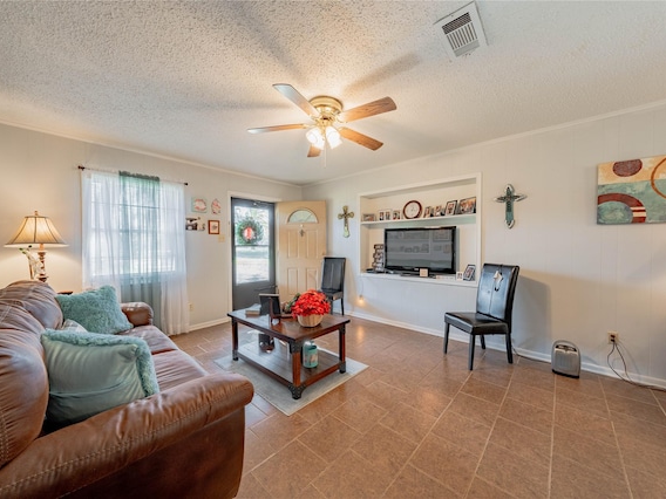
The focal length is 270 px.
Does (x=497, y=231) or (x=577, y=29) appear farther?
(x=497, y=231)

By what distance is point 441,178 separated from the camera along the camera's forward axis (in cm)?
334

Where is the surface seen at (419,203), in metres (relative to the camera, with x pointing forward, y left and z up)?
(3.75, -1.25, 0.66)

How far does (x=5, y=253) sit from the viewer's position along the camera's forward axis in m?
2.64

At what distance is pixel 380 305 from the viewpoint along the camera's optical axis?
4020 mm

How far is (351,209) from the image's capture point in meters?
4.36

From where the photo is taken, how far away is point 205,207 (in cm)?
392

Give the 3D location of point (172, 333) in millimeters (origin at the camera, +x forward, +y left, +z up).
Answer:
(3572, 2063, -1091)

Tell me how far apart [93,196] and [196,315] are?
6.10 ft

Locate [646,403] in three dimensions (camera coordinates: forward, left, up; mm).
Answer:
(1880, -2347, -1151)

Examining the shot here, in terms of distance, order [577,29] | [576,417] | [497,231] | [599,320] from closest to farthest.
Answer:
[577,29], [576,417], [599,320], [497,231]

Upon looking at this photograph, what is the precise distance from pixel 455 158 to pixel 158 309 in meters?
4.19

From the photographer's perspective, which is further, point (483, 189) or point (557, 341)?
point (483, 189)

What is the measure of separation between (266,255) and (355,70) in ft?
11.9

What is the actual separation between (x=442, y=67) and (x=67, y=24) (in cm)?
212

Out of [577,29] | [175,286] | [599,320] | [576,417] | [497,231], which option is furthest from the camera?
[175,286]

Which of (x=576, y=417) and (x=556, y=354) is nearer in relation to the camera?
(x=576, y=417)

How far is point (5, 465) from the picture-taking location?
0.75 metres

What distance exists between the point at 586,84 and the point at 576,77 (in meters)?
0.17

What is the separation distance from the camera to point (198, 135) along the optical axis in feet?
9.37

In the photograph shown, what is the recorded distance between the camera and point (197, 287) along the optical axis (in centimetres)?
387

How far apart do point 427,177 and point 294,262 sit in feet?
8.36

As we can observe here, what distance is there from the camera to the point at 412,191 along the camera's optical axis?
3827 millimetres
